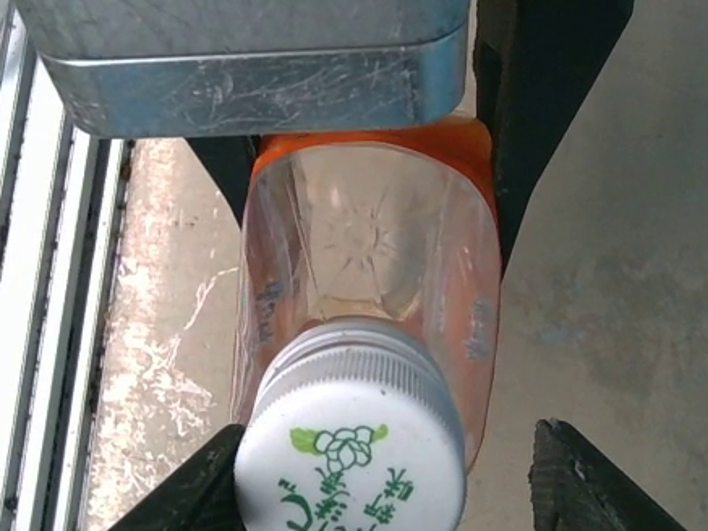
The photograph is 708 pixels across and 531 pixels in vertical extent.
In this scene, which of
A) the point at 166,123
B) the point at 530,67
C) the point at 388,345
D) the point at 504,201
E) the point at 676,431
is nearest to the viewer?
the point at 166,123

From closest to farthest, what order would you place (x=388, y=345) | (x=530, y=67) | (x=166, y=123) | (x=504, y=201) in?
(x=166, y=123)
(x=388, y=345)
(x=530, y=67)
(x=504, y=201)

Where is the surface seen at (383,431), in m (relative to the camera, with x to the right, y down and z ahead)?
(0.004, 0.020, 0.076)

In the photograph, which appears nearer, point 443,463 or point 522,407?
point 443,463

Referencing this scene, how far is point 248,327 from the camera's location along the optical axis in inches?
5.45

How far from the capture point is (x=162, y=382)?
14.66 inches

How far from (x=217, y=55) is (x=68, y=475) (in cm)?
38.1

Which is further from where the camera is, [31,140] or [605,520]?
[31,140]

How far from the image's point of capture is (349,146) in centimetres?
12.8

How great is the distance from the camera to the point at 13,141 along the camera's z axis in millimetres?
385

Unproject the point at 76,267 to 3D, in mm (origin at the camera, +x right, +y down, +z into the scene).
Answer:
(-163, 1, 382)

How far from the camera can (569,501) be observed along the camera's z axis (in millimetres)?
77

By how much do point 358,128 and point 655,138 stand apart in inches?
14.35

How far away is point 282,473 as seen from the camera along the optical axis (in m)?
0.079

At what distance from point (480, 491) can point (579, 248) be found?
152mm

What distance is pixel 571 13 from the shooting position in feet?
0.353

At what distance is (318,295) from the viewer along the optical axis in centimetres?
13.1

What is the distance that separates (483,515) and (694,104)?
27.6 cm

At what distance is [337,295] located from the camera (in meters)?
0.131

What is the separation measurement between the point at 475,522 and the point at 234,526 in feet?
1.027

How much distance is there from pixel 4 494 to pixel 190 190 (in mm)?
202

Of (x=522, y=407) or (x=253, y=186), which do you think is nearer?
(x=253, y=186)

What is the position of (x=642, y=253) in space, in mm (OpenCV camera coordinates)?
(172, -7, 368)
